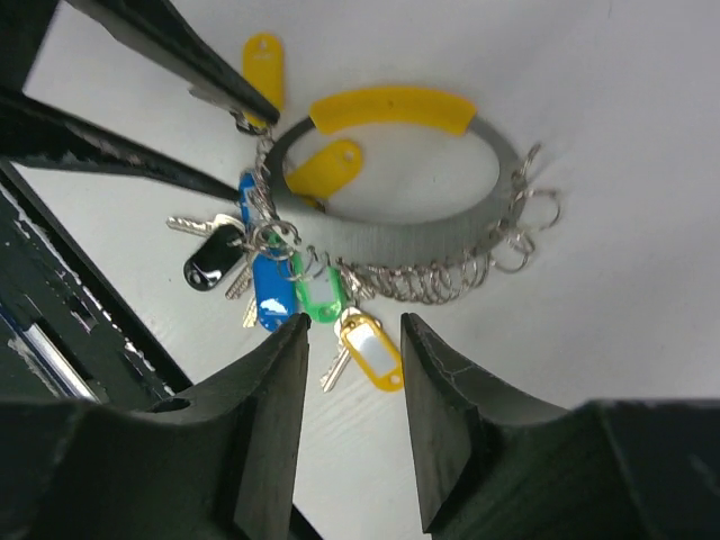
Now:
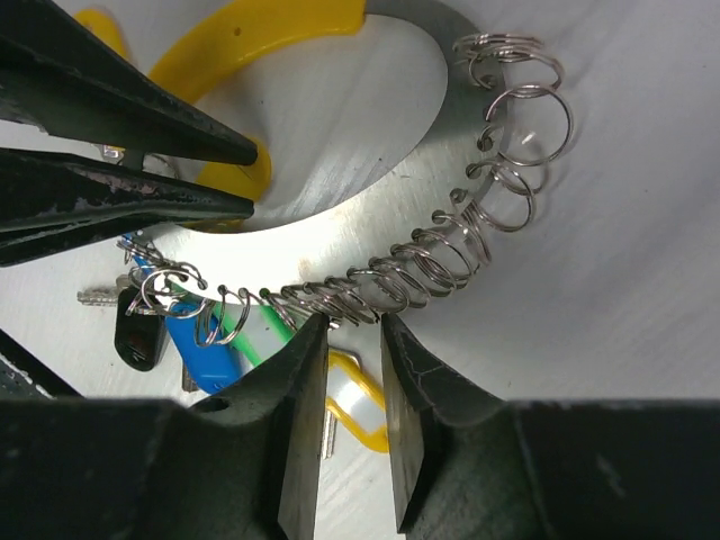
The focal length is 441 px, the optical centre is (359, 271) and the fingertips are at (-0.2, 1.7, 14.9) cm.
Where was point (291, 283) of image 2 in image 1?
[357, 260]
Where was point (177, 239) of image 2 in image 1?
[287, 203]
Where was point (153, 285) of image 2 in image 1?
[264, 230]
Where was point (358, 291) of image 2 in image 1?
[397, 278]
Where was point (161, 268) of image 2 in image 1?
[274, 219]
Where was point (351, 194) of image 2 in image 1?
[413, 219]
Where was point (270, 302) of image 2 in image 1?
[340, 267]
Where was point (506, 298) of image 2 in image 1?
[489, 309]
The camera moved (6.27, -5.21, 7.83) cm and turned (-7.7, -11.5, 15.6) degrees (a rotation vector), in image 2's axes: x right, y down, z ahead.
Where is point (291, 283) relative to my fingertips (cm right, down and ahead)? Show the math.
Match in image 1: (357, 260)
Lens distortion: small
Corrected for the turn = (357, 260) rotated by (7.7, 11.5, -15.6) degrees = (435, 189)
Parallax in x = 435 - 291 = 144 px
Pixels from centre = 435 - 359 = 76 px
Depth = (focal length · move right - pixels from centre · move ahead) / parallax = (441 · 6.27 - 76 · 7.83) / 144 = (2765.07 - 595.08) / 144 = 2169.99 / 144 = 15.1 cm
Right of the camera = (x - centre x) · depth / focal length = (291 - 359) · 15.1 / 441 = -2.3 cm
Down from the camera = (y - centre y) · depth / focal length = (283 - 271) · 15.1 / 441 = 0.4 cm
From the fingertips = (right, down, depth) - fingertips = (-2.3, 0.4, 15.1) - (-0.2, 1.7, 14.9) = (-2.1, -1.3, 0.2) cm
Between the fingers? maybe
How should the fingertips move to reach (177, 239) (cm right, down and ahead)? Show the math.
Match in image 1: (287, 203)
Lens distortion: small
Corrected for the turn = (287, 203) rotated by (7.7, 11.5, -15.6) degrees = (351, 153)
Parallax in x = 351 - 177 = 174 px
Pixels from centre = 351 - 359 = -8 px
Depth = (focal length · move right - pixels from centre · move ahead) / parallax = (441 · 6.27 - (-8) · 7.83) / 174 = (2765.07 - (-62.64)) / 174 = 2827.71 / 174 = 16.3 cm
Right of the camera = (x - centre x) · depth / focal length = (177 - 359) · 16.3 / 441 = -6.7 cm
Down from the camera = (y - centre y) · depth / focal length = (239 - 271) · 16.3 / 441 = -1.2 cm
From the fingertips = (right, down, depth) - fingertips = (-6.7, -1.2, 16.3) - (-0.2, 1.7, 14.9) = (-6.5, -2.9, 1.4) cm
Between the fingers? no
